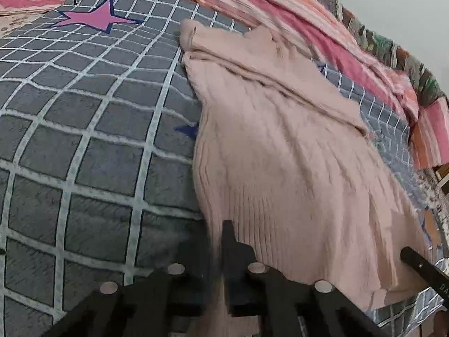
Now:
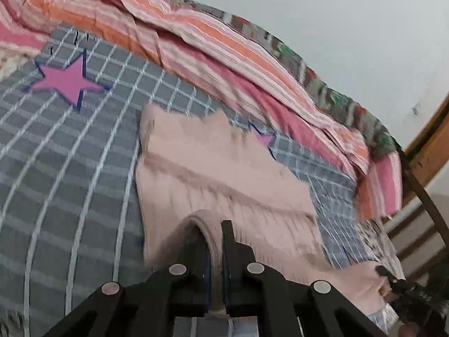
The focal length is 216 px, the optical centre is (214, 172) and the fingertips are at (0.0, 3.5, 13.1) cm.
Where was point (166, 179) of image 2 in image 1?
[217, 67]
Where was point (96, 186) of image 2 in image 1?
[127, 78]
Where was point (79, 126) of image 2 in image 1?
[109, 42]
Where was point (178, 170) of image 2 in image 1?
[229, 63]
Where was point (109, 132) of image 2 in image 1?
[144, 46]
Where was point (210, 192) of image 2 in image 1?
[263, 86]
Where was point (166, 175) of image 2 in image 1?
[217, 65]
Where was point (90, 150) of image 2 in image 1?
[122, 56]
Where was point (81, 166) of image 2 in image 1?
[110, 66]
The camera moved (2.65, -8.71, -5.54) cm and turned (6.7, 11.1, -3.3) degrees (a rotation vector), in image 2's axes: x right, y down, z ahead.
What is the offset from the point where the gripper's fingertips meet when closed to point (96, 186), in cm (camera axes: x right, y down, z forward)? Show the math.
Same point in image 1: (127, 78)
Lens distortion: too large to triangulate
Depth by eye ≈ 22.0 cm
Right of the camera ≈ -13.4 cm
Down from the camera ≈ 1.6 cm
Offset = (right, down, depth) - fingertips = (-13.4, 1.6, 22.0) - (0.0, 3.5, 13.1) = (-13.4, -1.9, 8.9) cm
Between the fingers? no
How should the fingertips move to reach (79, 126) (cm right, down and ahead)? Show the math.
Same point in image 1: (109, 42)
Lens distortion: too large to triangulate
Depth by eye ≈ 26.6 cm
Right of the camera ≈ -19.6 cm
Down from the camera ≈ -6.7 cm
Offset = (right, down, depth) - fingertips = (-19.6, -6.7, 26.6) - (0.0, 3.5, 13.1) = (-19.6, -10.2, 13.5) cm
Between the fingers? no
